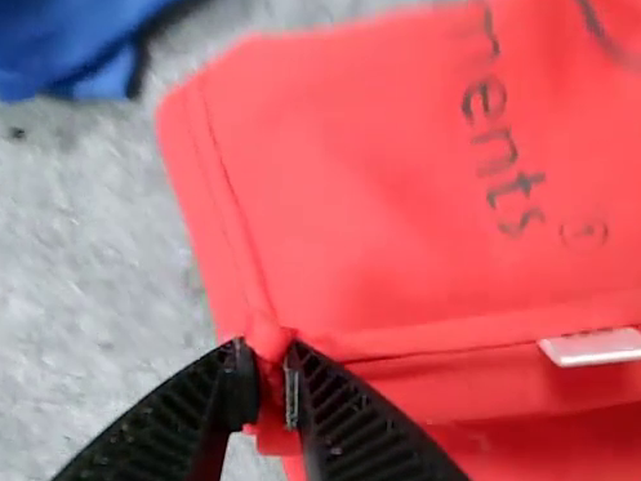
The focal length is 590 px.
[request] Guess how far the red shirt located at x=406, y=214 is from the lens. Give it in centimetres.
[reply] 16.3 cm
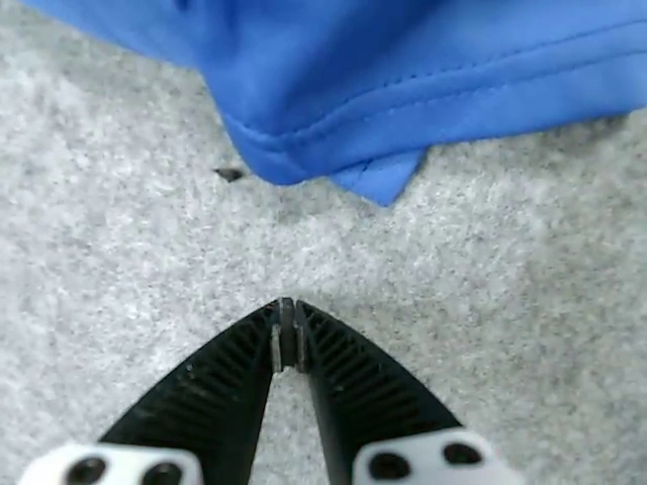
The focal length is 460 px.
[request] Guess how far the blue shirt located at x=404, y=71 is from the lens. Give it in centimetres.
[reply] 9.0 cm
